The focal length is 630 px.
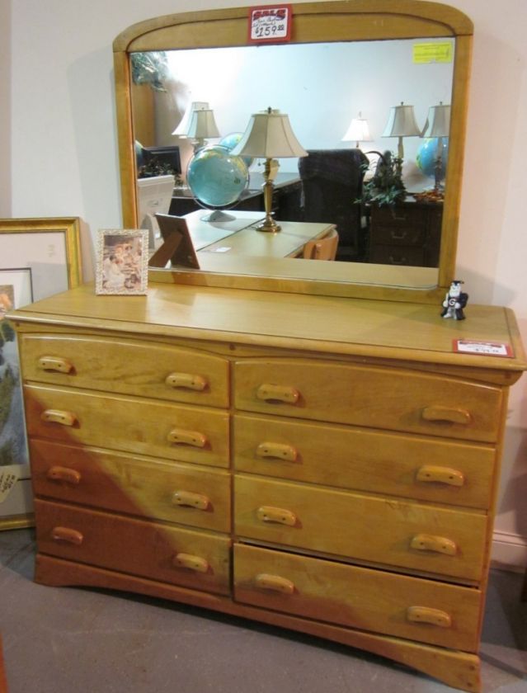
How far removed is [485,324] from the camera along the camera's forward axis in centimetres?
166

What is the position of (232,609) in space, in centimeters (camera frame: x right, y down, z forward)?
(-9, 77, 186)

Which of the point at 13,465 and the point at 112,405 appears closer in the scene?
the point at 112,405

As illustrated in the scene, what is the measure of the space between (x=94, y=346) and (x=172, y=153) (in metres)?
0.69

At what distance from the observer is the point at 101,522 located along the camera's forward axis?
1926mm

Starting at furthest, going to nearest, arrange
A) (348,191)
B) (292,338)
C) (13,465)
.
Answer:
(13,465), (348,191), (292,338)

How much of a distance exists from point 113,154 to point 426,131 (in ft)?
3.33

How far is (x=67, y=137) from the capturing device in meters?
2.13

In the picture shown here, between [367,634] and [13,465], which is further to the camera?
[13,465]

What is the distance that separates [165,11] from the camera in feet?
6.25

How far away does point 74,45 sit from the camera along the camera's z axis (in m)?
2.03

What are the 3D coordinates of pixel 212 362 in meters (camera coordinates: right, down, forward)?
(-0.13, 0.04, 1.64)

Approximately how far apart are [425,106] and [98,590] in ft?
5.77

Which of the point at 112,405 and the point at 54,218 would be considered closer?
the point at 112,405

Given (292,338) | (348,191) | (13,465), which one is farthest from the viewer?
(13,465)

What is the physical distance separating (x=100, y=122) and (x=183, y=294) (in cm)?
66

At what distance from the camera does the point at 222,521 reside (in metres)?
1.79

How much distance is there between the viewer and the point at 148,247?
6.76 ft

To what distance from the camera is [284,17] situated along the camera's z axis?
68.6 inches

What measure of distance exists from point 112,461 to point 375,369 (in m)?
0.83

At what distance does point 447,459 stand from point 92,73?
1600 mm

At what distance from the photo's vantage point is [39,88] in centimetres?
210

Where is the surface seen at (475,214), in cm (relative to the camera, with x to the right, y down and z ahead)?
(60, -37, 180)
